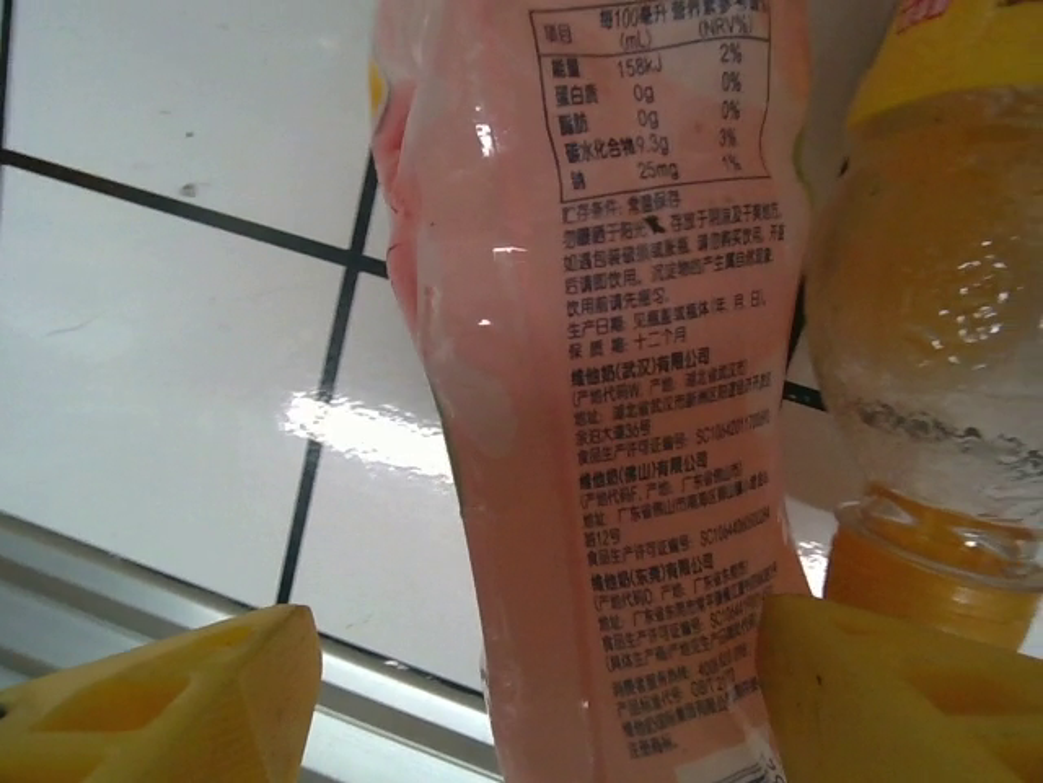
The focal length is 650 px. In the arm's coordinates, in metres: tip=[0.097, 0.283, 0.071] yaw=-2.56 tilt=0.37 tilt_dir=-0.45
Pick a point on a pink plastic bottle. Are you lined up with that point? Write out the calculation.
Pink plastic bottle: at (603, 408)
Where the gripper would land: (535, 636)
Offset right in the image: about 0.010 m
Offset up in the image: about 0.034 m
Image right, in the arm's axes = (cos(yaw), sin(yaw)) = (cos(-2.56), sin(-2.56)) = (-0.836, -0.549)
Image up, in the arm's axes = (-sin(yaw), cos(yaw)) = (0.549, -0.836)
Move = offset right * image right + offset up * image up = 0.010 * (-0.836, -0.549) + 0.034 * (0.549, -0.836) = (0.010, -0.034) m
Target = tip + move = (0.097, 0.283) + (0.010, -0.034) = (0.107, 0.249) m
Distance to move = sqrt(0.010^2 + (-0.034)^2) = 0.035 m
Lined up (within 0.02 m)? 0.035 >= 0.02, so no
